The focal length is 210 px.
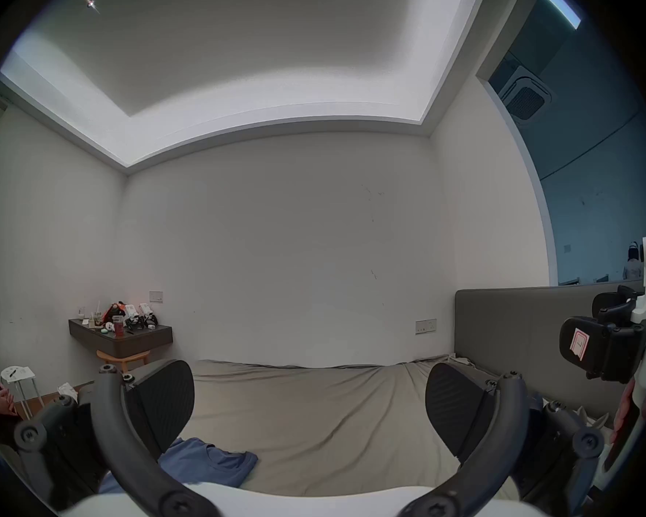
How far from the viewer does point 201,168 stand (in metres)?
1.547

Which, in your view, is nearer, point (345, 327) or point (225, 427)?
point (225, 427)

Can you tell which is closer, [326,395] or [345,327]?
[326,395]

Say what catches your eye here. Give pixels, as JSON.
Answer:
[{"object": "wall shelf", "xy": [120, 340]}, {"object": "blue shirt", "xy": [212, 465]}]

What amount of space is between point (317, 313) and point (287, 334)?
0.256 meters

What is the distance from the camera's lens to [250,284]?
1.400 m

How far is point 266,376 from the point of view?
3.756 feet

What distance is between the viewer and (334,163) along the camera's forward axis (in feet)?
5.026

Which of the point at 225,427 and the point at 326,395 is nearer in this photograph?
the point at 225,427

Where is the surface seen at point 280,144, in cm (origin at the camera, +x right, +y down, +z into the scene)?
(-35.3, -96.7, 156.7)

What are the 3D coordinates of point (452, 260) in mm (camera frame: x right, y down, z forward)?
(1001, 11, 1416)

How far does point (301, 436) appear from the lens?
0.584m

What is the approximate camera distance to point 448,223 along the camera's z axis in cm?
145.7

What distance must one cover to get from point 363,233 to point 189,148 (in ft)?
5.767

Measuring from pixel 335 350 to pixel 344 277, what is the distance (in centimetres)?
51.0

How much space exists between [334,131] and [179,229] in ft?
5.127

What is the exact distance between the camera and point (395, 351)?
1.330m

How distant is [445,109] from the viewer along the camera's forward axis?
1194mm
